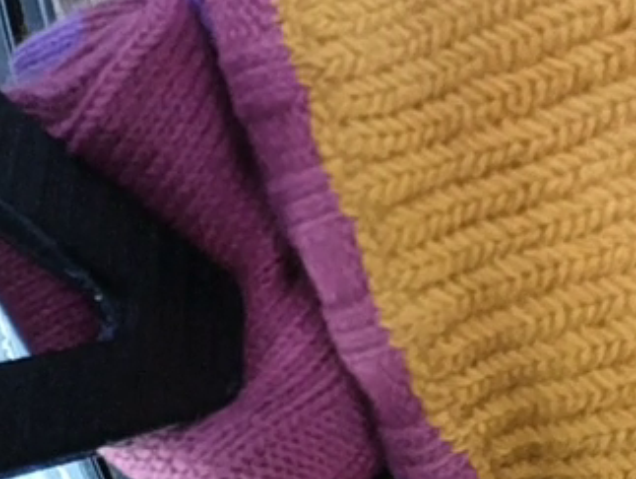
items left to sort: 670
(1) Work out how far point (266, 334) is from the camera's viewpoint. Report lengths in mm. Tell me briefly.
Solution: The z-distance from the camera to point (266, 334) is 72 millimetres.
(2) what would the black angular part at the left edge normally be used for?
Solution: gripping and picking things up
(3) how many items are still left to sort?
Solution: there are 670 items left to sort.
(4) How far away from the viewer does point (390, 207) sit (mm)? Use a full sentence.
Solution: The distance from the camera to point (390, 207) comes out to 61 millimetres.
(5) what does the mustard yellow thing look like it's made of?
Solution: ribbed knit yarn
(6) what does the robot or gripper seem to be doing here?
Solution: handling knitted clothing
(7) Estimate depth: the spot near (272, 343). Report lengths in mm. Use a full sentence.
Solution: The spot near (272, 343) lies at roughly 71 millimetres from the camera.
